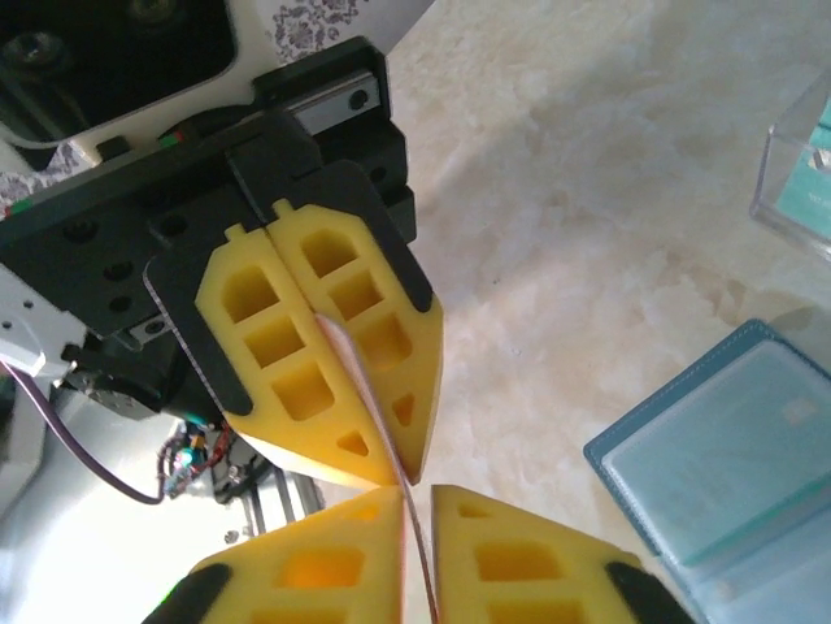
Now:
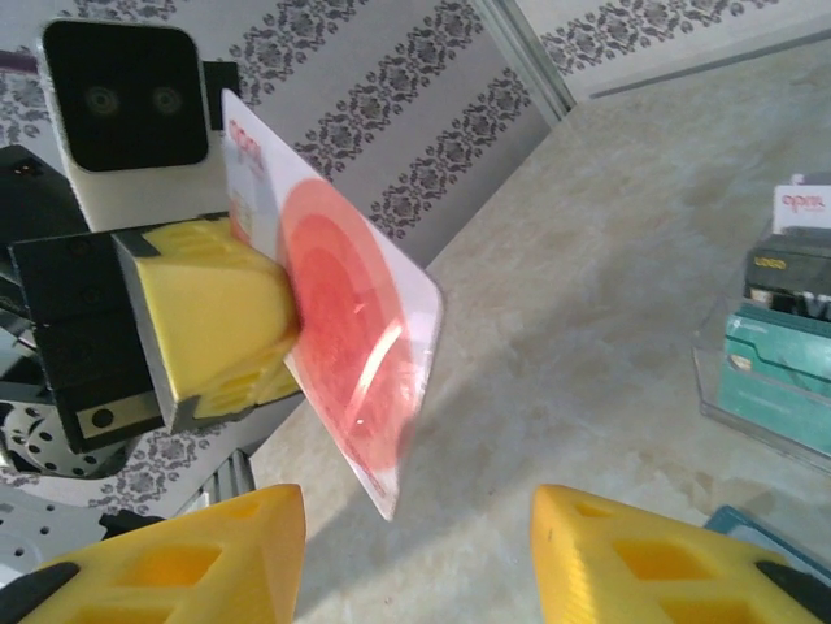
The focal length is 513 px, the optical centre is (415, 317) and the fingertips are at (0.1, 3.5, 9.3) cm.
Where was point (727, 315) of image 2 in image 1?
[827, 98]
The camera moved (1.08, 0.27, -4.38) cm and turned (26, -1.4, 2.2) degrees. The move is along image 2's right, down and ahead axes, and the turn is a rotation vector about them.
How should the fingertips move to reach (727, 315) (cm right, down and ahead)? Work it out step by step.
In image 1: (827, 98)
Lens distortion: small
With the camera's turn undone = (827, 98) rotated by (-26, 1.4, -2.2) degrees = (807, 327)
Parallax in x = 807 - 727 = 80 px
Pixels from centre = 807 - 415 = 392 px
Depth = (focal length * move right - pixels from centre * move ahead) / parallax = (513 * 1.08 - 392 * (-4.38)) / 80 = (554.04 - (-1716.96)) / 80 = 2271 / 80 = 28.4 cm
Right of the camera: about 17.5 cm
Down from the camera: about -0.1 cm
Offset = (right, down, depth) - fingertips = (17.5, -0.1, 28.4) - (0.1, 3.5, 9.3) = (17.4, -3.6, 19.1) cm
If I closed now, would that point be between the fingertips? no
